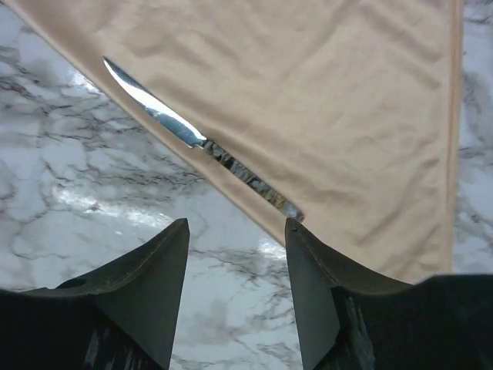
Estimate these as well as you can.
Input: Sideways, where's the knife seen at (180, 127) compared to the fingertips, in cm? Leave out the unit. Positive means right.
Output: -5.7
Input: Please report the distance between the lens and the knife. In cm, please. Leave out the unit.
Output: 28.3
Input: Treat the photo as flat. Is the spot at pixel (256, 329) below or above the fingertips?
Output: below
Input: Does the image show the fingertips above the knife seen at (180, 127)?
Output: no
